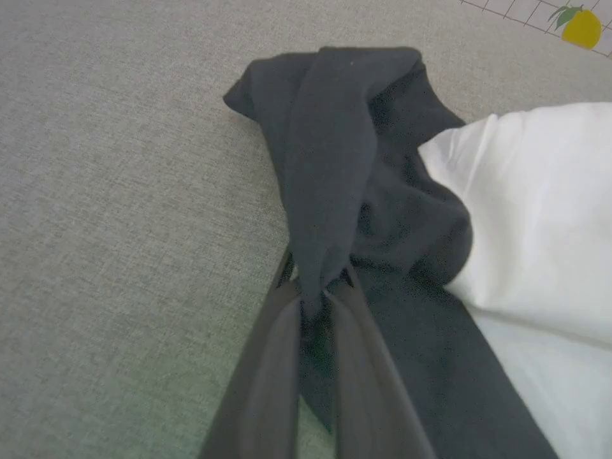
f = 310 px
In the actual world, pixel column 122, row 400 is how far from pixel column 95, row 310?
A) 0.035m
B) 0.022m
A)
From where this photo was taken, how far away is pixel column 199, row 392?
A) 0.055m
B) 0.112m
B)
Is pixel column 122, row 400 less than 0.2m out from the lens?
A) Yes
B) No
A)
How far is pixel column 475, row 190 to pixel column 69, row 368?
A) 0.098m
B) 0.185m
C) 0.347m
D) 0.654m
B)
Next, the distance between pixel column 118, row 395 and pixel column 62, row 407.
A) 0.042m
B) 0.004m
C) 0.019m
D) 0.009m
C)
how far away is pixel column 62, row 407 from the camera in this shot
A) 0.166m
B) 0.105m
B)
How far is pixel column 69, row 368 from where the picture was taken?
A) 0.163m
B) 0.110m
B)
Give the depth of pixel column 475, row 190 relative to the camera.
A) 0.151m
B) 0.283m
A)
